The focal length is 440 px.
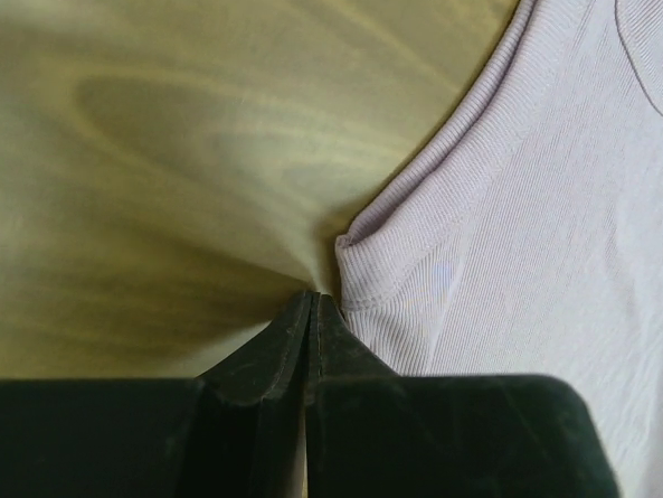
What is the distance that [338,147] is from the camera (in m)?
0.139

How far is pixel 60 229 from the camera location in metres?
0.113

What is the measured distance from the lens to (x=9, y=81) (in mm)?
99

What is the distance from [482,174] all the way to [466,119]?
0.021 meters

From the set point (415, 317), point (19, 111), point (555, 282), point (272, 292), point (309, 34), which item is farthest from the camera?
point (555, 282)

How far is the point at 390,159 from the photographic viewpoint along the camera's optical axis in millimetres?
148

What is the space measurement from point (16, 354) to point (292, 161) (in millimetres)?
95

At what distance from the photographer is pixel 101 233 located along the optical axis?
0.118 metres

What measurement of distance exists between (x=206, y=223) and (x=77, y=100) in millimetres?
45

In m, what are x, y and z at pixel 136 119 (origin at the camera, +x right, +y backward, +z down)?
(-0.050, -0.112, -0.033)

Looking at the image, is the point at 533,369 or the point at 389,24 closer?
the point at 389,24

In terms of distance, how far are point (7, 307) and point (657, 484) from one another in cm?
46.7

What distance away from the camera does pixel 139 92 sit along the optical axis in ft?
0.362

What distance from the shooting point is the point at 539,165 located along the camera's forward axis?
0.583ft

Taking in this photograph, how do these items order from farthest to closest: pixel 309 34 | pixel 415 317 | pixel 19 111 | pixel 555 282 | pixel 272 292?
1. pixel 555 282
2. pixel 415 317
3. pixel 272 292
4. pixel 309 34
5. pixel 19 111

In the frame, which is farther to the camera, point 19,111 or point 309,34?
point 309,34

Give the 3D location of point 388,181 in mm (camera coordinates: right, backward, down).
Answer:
(20, -152, -23)

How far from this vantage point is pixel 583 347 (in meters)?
0.241

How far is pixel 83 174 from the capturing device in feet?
0.365

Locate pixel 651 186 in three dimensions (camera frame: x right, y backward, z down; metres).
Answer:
(0.159, -0.217, -0.031)

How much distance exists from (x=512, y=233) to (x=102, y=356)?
160 millimetres

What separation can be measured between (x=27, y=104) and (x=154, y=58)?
0.103ft
